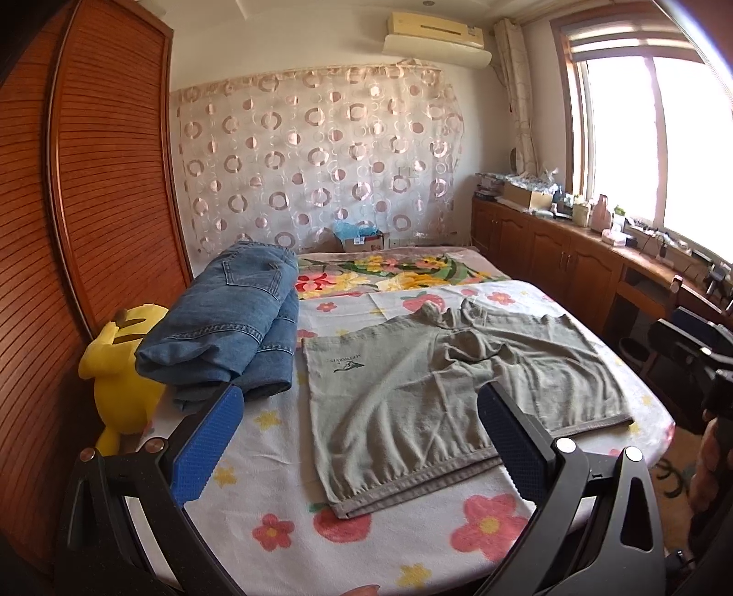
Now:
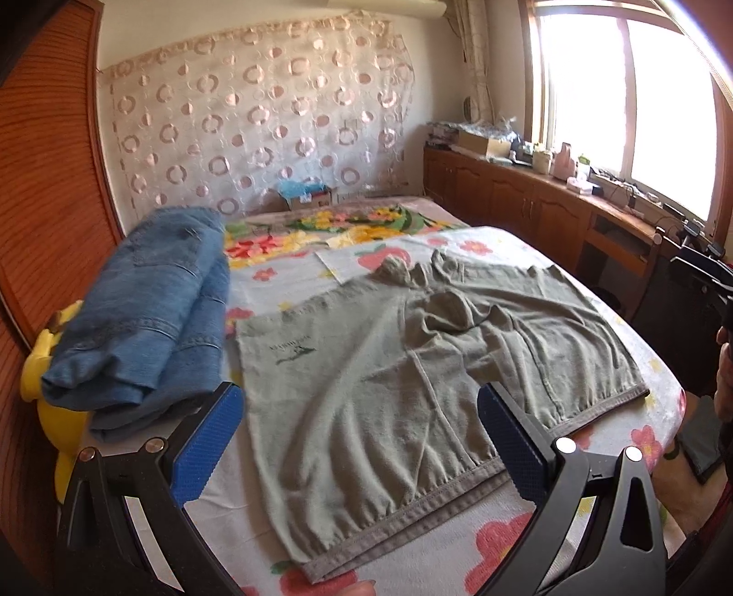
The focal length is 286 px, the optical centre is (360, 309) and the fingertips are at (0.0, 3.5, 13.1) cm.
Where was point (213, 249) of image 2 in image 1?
[290, 282]
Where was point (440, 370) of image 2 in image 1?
[453, 386]
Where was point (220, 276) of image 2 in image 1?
[292, 303]
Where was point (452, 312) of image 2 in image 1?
[469, 347]
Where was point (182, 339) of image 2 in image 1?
[264, 344]
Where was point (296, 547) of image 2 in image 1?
[331, 492]
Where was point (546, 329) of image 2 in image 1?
[546, 365]
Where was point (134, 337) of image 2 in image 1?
[231, 336]
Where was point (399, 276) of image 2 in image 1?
[433, 317]
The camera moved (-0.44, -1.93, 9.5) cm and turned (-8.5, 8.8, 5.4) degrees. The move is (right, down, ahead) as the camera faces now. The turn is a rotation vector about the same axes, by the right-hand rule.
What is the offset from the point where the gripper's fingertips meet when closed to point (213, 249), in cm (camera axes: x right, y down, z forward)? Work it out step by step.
Same point in image 1: (290, 282)
Lens distortion: too large to triangulate
Depth by eye ≈ 29.7 cm
Right of the camera ≈ -17.2 cm
Down from the camera ≈ -7.0 cm
From the fingertips = (right, down, depth) - fingertips = (-17.2, -7.0, 29.7) - (0.0, 3.5, 13.1) = (-17.2, -10.5, 16.6) cm
Between the fingers? no
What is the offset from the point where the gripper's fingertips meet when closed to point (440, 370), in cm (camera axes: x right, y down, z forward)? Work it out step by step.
Same point in image 1: (453, 386)
Lens distortion: too large to triangulate
Depth by eye ≈ 23.0 cm
Right of the camera ≈ 6.8 cm
Down from the camera ≈ 5.1 cm
From the fingertips = (right, down, depth) - fingertips = (6.8, 5.1, 23.0) - (0.0, 3.5, 13.1) = (6.8, 1.6, 9.9) cm
Between the fingers? no
